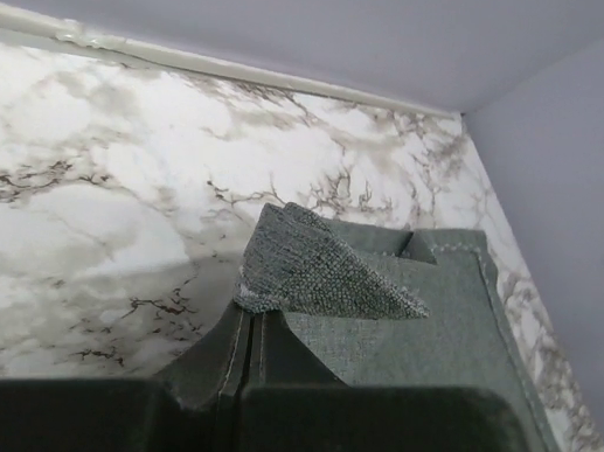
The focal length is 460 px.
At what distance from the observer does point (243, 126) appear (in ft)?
1.054

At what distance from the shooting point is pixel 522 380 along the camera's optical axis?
45.8cm

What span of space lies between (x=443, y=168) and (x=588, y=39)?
228mm

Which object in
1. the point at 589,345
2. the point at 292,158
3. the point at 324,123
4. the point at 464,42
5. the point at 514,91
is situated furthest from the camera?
the point at 514,91

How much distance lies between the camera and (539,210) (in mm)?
620

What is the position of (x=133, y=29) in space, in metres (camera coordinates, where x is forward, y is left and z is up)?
(0.283, 0.105, 0.122)

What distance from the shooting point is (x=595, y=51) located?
572 millimetres

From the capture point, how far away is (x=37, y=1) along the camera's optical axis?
240 mm

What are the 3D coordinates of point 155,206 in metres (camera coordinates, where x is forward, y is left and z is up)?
(0.246, 0.080, 0.011)

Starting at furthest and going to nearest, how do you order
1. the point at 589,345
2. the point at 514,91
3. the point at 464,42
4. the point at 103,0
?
the point at 514,91 → the point at 589,345 → the point at 464,42 → the point at 103,0

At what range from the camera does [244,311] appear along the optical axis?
0.399ft

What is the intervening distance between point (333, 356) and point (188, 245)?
121mm

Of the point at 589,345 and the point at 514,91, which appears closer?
the point at 589,345

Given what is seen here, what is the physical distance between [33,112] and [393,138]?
1.119 ft

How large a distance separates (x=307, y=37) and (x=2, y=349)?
295 millimetres

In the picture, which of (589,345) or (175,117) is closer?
(175,117)

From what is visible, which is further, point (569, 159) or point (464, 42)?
point (569, 159)

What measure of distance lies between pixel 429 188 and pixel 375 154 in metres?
0.087

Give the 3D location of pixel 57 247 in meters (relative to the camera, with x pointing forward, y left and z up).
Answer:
(0.201, 0.111, -0.009)

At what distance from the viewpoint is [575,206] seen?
0.596 m

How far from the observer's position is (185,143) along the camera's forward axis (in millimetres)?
278

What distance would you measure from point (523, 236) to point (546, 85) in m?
0.196

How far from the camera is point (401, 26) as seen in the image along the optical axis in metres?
0.387
